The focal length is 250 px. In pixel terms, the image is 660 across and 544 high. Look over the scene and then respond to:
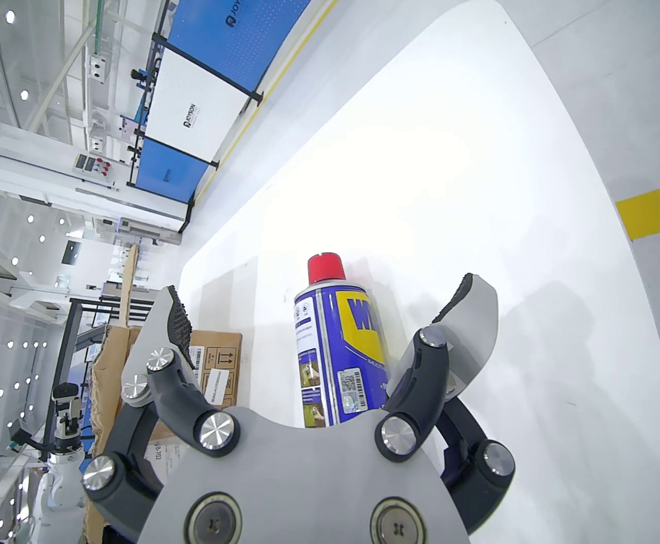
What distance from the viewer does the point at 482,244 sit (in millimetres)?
157

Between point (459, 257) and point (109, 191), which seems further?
point (109, 191)

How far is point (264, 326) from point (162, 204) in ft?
15.339

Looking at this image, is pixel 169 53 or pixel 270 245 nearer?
pixel 270 245

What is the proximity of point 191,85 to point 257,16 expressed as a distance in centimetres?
101.5

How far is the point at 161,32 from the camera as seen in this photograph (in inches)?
86.33

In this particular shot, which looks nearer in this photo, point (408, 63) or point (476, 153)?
point (476, 153)

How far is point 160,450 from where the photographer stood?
31.4 centimetres

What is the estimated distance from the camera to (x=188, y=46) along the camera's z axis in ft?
7.273

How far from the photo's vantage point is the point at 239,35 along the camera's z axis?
214.2 cm

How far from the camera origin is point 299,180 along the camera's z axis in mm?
365

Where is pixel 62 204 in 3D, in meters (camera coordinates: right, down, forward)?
(-3.767, -0.958, 3.664)

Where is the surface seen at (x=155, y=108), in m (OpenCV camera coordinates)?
(-1.793, -1.824, 2.801)

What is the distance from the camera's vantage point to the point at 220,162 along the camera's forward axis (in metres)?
3.634

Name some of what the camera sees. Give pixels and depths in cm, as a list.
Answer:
- spray can (334,350): 16.7 cm

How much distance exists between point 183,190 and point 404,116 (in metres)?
4.644

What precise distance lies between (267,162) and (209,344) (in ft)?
7.106

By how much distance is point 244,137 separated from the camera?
2.940 meters
